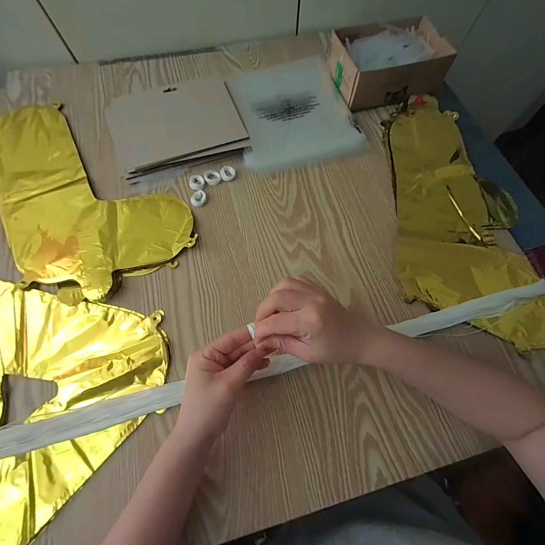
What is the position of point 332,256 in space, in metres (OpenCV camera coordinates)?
(0.089, -0.024, 0.389)

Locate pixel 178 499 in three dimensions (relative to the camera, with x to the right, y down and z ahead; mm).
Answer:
(-85, 206, 237)

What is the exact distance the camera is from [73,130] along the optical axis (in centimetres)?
47.0

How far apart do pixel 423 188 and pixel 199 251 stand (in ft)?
1.253

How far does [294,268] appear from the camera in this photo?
0.382 metres

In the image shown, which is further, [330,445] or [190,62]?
[190,62]

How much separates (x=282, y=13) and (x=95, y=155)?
510 millimetres

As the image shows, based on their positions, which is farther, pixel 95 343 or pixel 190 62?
pixel 190 62

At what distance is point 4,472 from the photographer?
11.49 inches

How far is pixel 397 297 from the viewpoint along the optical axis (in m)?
0.366

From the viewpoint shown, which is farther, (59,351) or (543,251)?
(543,251)

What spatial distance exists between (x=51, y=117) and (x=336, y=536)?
76.5cm

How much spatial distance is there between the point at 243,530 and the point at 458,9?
1.171 meters

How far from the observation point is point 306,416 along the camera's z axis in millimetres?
314

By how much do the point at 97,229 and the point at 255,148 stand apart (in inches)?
11.20

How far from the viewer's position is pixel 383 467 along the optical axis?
29.6cm

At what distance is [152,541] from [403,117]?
0.673 metres

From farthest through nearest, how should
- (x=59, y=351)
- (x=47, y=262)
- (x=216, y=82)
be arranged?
(x=216, y=82)
(x=47, y=262)
(x=59, y=351)

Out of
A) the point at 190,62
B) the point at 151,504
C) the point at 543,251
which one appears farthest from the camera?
the point at 543,251

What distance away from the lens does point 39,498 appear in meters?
0.279

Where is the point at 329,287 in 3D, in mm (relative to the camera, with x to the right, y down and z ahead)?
(81, 21, 371)

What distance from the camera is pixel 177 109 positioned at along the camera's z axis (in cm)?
47.0

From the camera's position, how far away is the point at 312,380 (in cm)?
32.8
